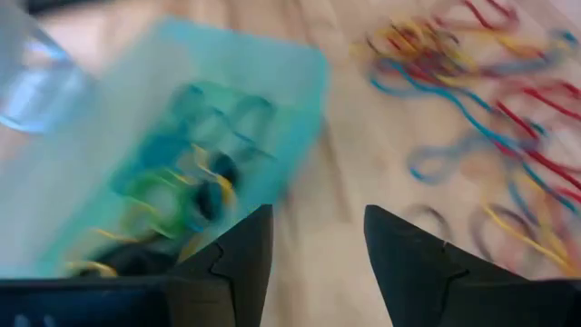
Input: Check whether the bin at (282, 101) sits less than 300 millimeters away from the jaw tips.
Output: Yep
